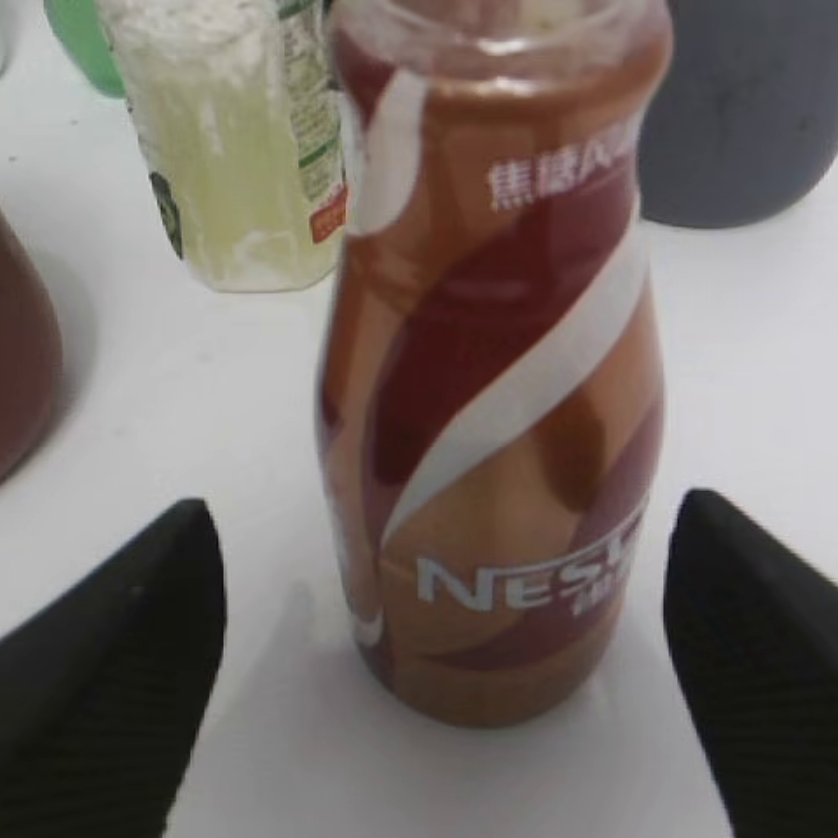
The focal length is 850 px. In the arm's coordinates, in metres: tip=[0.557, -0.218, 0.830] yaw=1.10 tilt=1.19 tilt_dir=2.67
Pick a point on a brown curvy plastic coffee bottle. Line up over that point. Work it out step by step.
Brown curvy plastic coffee bottle: at (491, 365)
Where the gripper would land: (451, 566)
Error right in the image ≈ 0.004 m
Error up in the image ≈ 0.007 m
Image right, in the arm's axes = (cos(yaw), sin(yaw)) = (cos(1.10), sin(1.10)) = (0.454, 0.891)
Image up, in the arm's axes = (-sin(yaw), cos(yaw)) = (-0.891, 0.454)
Move = error right × image right + error up × image up = 0.004 × (0.454, 0.891) + 0.007 × (-0.891, 0.454) = (-0.004, 0.007) m
New position = tip + move = (0.557, -0.218) + (-0.004, 0.007) = (0.553, -0.211) m
Distance to move = √((-0.004)² + 0.007²) = 0.008 m
Lined up before moving (within 0.02 m)? 0.008 < 0.02, so yes
